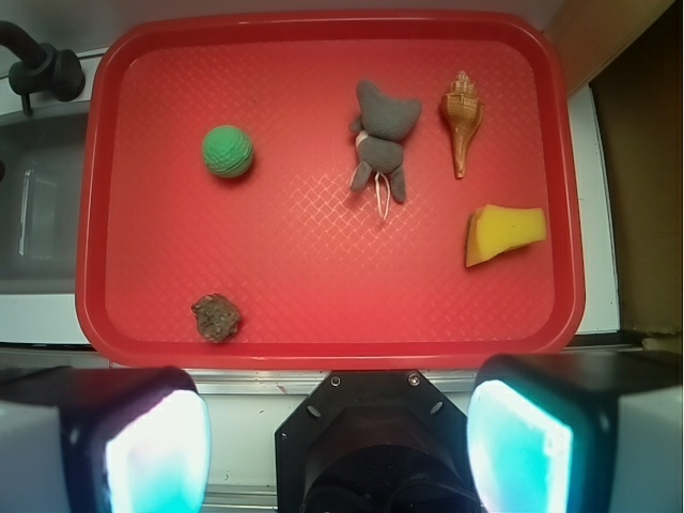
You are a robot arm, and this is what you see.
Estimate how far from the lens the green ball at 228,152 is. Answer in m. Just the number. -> 0.285
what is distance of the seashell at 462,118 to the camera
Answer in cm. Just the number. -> 29.2
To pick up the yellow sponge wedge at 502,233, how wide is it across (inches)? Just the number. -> 1.5
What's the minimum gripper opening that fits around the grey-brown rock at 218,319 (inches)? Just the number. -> 1.4
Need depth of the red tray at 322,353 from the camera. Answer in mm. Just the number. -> 282
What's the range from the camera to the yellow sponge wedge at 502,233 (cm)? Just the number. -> 28.1
